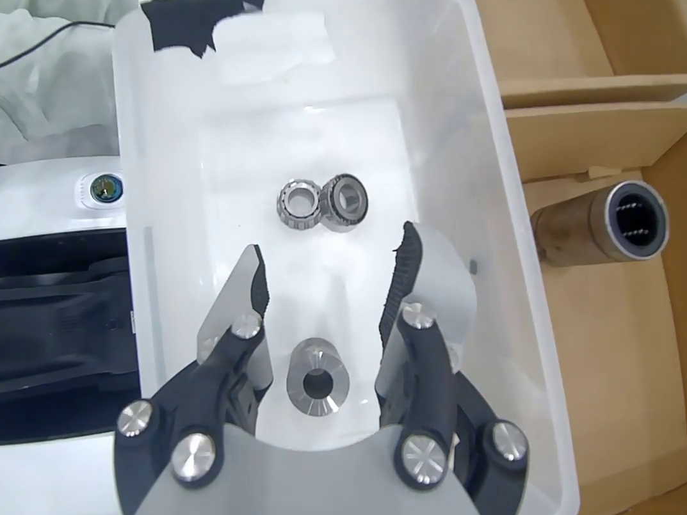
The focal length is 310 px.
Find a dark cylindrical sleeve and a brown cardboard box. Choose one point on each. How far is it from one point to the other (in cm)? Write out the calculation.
Dark cylindrical sleeve: pixel (602, 229), depth ≈ 17.8 cm
Brown cardboard box: pixel (627, 338), depth ≈ 23.5 cm
Offset across the image ≈ 12.0 cm
Depth offset = 23.5 - 17.8 = 5.7 cm
Straight-line distance = sqrt(offset across the image^2 + depth offset^2) = sqrt(12.0^2 + 5.7^2) = 13.3 cm
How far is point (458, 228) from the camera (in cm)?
20.2
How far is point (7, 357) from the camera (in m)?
0.439
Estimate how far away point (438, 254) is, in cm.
10.3
